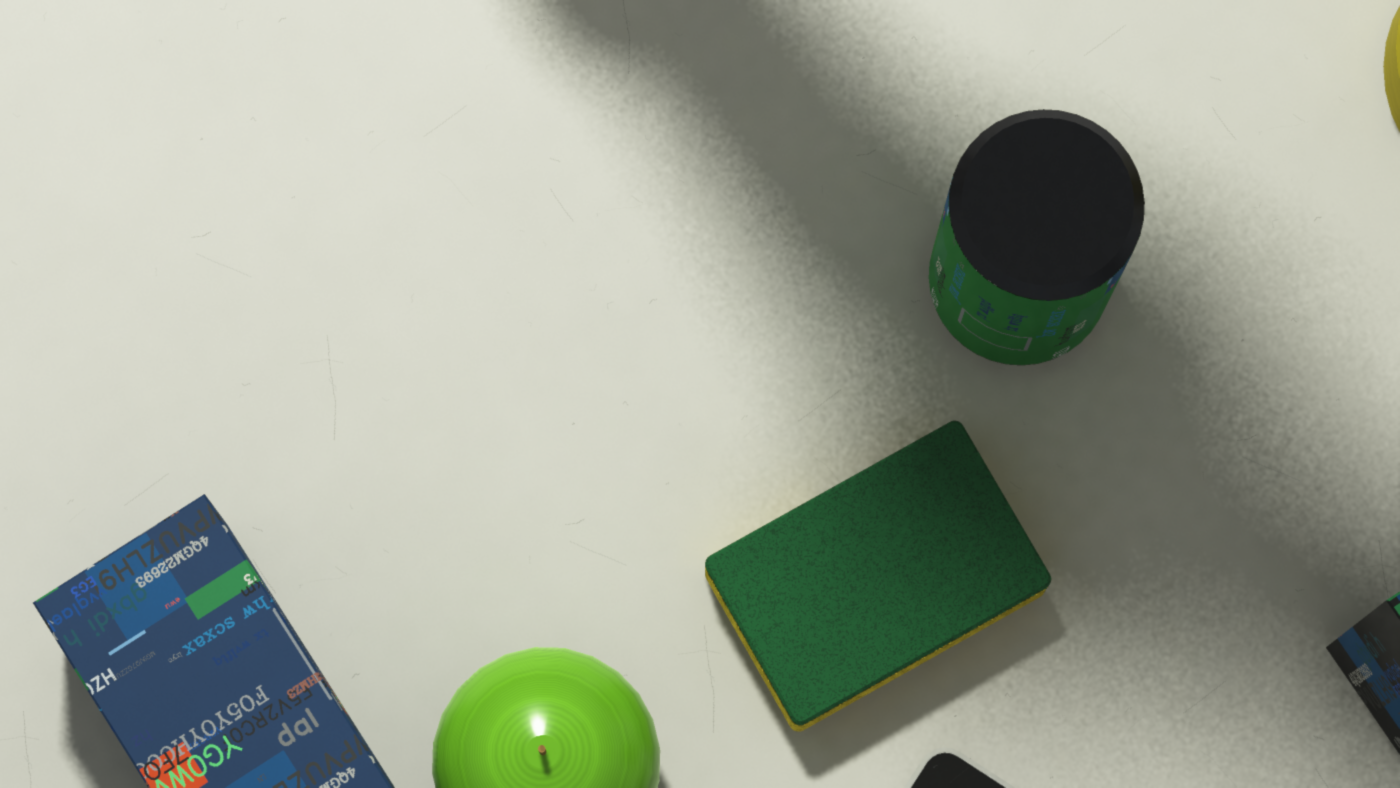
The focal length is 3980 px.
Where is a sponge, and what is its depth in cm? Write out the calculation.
Pixel: (876, 575)
Edges: (746, 648), (1007, 501)
Apparent span = √((1007 − 746)² + (648 − 501)²) = 300 px
Actual span ≈ 10.6 cm
Distance from the camera = focal length × actual span / apparent span = 3980 × 10.6 / 300 = 140.6 cm
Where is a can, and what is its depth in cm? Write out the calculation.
Pixel: (1034, 236)
Edges: (946, 199), (1121, 274)
Apparent span = √((1121 − 946)² + (274 − 199)²) = 190 px
Actual span ≈ 6.4 cm
Distance from the camera = focal length × actual span / apparent span = 3980 × 6.4 / 190 = 134.1 cm
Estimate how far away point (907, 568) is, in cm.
140.6
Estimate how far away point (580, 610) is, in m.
1.43
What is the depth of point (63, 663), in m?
1.43
